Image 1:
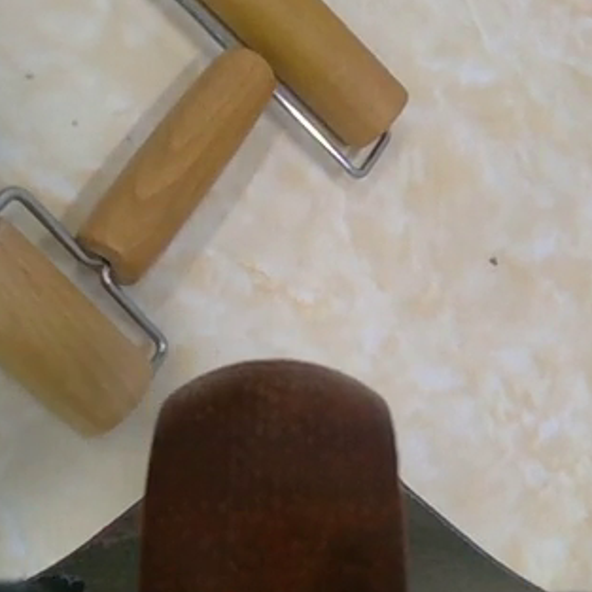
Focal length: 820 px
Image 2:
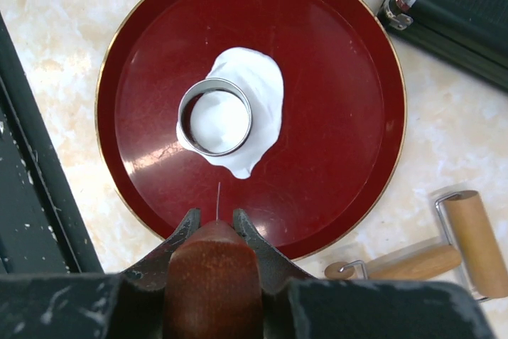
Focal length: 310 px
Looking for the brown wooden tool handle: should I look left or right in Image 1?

left

